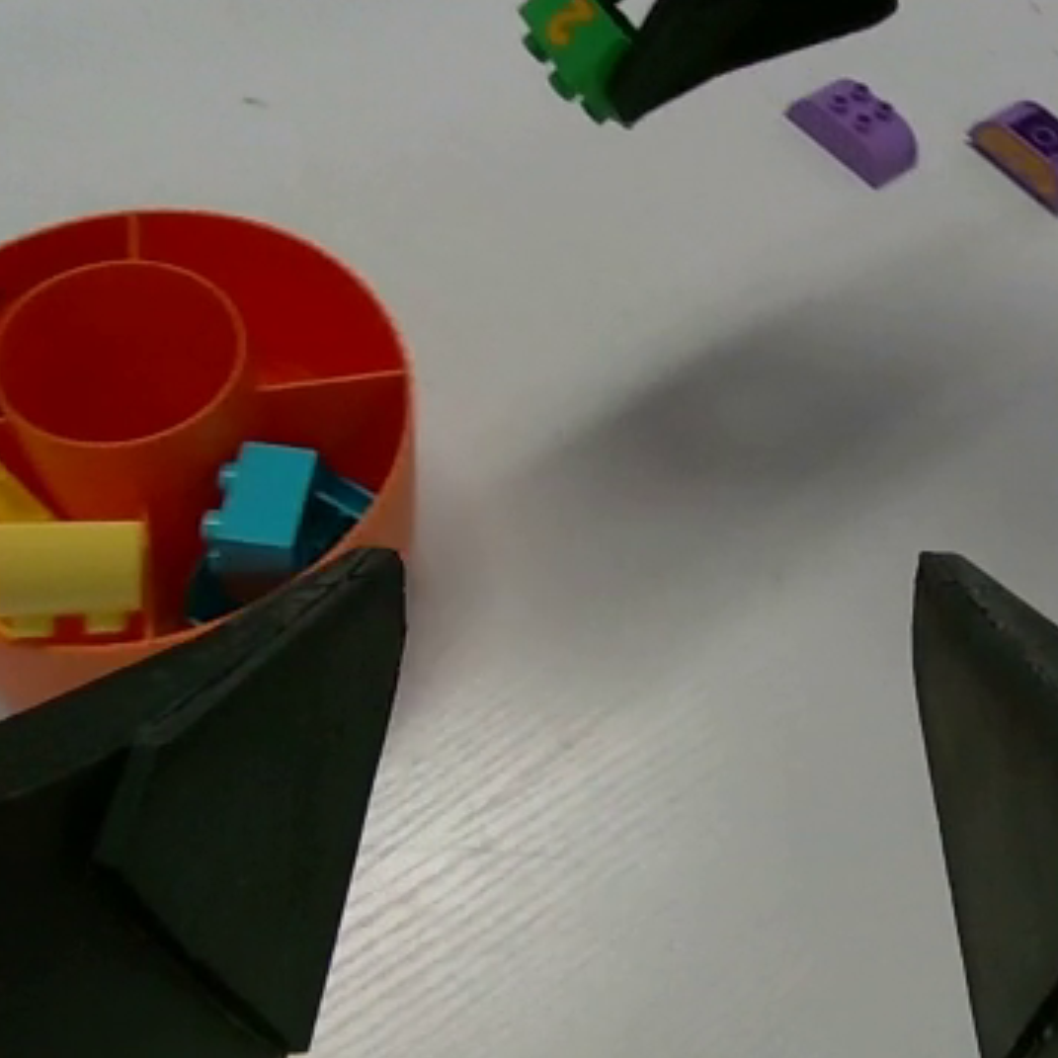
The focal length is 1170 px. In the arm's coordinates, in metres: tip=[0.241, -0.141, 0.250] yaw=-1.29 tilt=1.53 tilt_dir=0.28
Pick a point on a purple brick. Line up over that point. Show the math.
Purple brick: at (872, 140)
Where the gripper would land: (533, 984)
Offset right in the picture: about 0.126 m
Offset up in the picture: about 0.374 m
Picture right, in the arm's axes = (cos(yaw), sin(yaw)) = (cos(-1.29), sin(-1.29)) = (0.277, -0.961)
Picture up, in the arm's axes = (-sin(yaw), cos(yaw)) = (0.961, 0.277)
Move = offset right * picture right + offset up * picture up = 0.126 * (0.277, -0.961) + 0.374 * (0.961, 0.277) = (0.394, -0.017) m
Target = tip + move = (0.241, -0.141) + (0.394, -0.017) = (0.635, -0.158) m
Length of the move = sqrt(0.394^2 + (-0.017)^2) = 0.394 m
Lined up before moving (within 0.02 m)? 0.394 >= 0.02, so no
